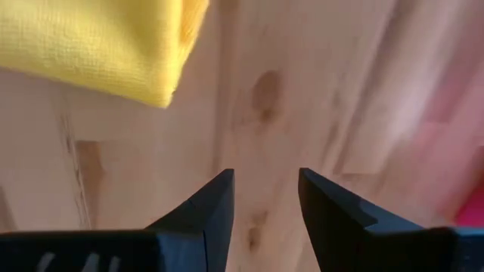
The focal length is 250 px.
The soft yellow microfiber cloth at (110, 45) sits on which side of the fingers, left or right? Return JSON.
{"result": "left"}
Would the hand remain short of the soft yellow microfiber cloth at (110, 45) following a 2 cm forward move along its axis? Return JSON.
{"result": true}
